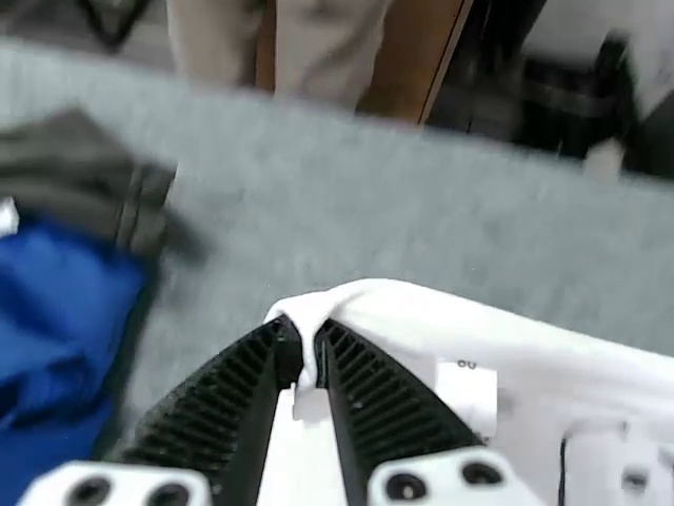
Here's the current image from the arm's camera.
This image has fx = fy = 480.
Could you work out the distance between the spot at (579,213) and the spot at (131,307)? Report lengths in inches. Return JSON.
=> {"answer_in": 9.1}
From this vantage point, how far off is the spot at (131,307)? Report lengths in inches. Return JSON.
=> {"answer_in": 8.7}
When you look at this picture and think about how far things are from the camera, which would you say is nearer, the spot at (296,265) or the spot at (447,142)? Return JSON.
=> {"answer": "spot at (296,265)"}
Measure the straight-line distance from the spot at (296,265) to the spot at (579,251). Report lengths in inches. Return JSON.
=> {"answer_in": 5.6}
distance from camera to the spot at (256,305)? Report lengths in inches. Return JSON.
=> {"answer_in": 8.8}
